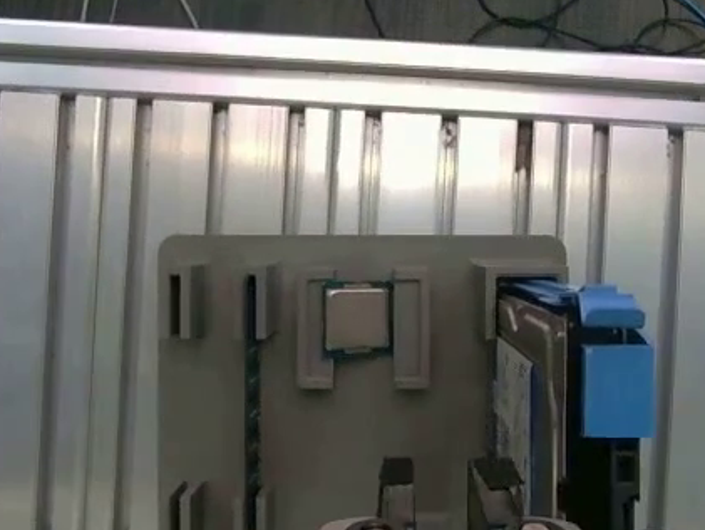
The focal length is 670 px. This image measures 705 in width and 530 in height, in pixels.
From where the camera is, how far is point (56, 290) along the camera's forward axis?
1.185 feet

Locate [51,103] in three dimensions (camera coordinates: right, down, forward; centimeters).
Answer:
(-15.7, -8.5, 35.4)

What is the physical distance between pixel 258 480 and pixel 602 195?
22.8 centimetres

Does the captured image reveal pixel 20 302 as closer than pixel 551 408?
No

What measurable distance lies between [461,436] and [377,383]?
0.050 metres

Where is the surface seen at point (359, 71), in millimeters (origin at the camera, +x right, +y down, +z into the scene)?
(4, -102, 347)

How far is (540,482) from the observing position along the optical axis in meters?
0.210

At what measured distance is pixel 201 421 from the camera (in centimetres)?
34.6

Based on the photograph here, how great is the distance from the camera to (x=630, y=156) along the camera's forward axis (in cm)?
33.8

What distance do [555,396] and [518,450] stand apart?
0.057m

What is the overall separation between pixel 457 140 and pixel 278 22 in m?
0.944

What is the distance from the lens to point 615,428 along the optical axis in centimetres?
18.4

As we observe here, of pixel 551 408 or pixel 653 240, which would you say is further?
pixel 653 240

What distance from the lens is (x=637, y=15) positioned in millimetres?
1149

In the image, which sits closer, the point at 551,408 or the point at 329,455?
the point at 551,408

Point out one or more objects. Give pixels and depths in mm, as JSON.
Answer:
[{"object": "grey tray", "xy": [213, 420], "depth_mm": 345}, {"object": "disk", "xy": [536, 378], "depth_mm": 221}, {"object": "square processor chip", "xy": [355, 319], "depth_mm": 330}]

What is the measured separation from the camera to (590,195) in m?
0.342

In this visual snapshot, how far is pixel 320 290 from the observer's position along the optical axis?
1.088 feet
